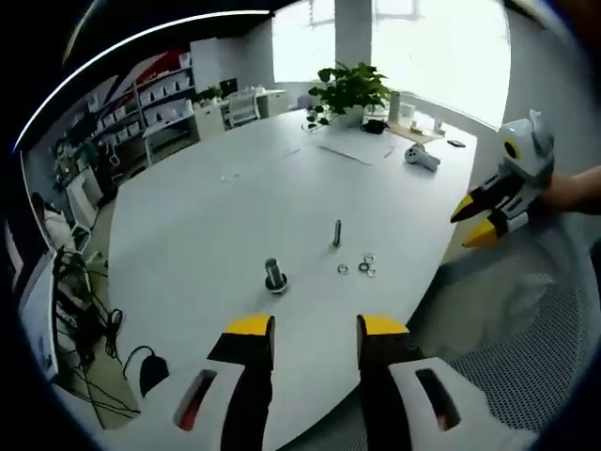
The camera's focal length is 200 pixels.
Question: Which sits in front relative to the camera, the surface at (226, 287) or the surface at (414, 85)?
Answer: The surface at (226, 287).

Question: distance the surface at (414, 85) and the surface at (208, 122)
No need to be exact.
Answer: 118 in.

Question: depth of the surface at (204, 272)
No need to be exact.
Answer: 13 in.

